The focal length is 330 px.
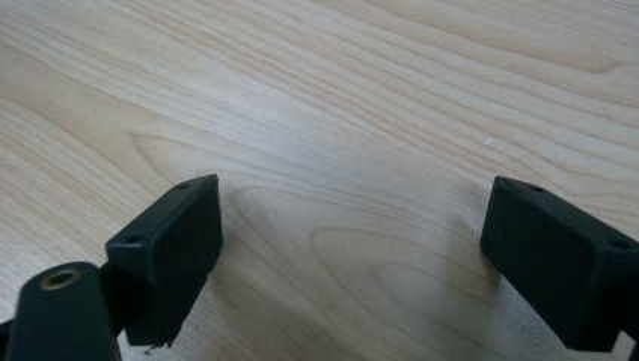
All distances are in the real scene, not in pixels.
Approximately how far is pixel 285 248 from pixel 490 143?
8.3 centimetres

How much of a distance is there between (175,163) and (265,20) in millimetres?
82

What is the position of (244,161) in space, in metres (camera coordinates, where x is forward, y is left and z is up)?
(0.116, 0.026, 0.007)

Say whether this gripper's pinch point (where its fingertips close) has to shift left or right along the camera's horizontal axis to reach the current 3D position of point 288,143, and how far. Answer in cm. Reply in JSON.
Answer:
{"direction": "left", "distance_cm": 2.0}

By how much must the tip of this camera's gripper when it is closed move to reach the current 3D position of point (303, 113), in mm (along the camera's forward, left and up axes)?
(14, 15, 34)

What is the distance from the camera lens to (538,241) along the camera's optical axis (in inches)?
2.79

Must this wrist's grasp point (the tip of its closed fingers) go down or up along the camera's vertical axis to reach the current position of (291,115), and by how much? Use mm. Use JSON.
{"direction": "up", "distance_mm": 34}

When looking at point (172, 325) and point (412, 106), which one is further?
point (412, 106)

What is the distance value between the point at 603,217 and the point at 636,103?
0.190 ft

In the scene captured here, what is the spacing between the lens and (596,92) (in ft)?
0.430

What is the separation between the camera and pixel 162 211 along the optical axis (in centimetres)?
7.0

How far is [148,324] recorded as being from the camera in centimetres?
6.4

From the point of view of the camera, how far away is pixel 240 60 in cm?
13.9

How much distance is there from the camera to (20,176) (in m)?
0.113

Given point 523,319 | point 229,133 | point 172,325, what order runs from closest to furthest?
1. point 172,325
2. point 523,319
3. point 229,133

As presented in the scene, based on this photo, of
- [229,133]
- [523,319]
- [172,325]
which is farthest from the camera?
[229,133]

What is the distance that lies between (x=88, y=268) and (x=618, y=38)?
21.2cm

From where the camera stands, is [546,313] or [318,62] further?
[318,62]

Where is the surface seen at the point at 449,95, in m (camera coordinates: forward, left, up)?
(0.130, -0.053, 0.034)

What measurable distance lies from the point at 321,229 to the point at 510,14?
13.9 centimetres

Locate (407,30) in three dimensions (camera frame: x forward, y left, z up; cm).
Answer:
(14.8, -4.1, 6.8)

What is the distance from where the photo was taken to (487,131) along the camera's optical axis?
122 millimetres

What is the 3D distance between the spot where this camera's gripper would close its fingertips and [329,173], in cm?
1.2

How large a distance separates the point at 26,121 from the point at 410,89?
150 mm

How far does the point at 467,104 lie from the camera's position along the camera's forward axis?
128 mm

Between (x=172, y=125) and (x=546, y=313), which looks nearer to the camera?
(x=546, y=313)

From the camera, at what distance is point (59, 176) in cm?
11.3
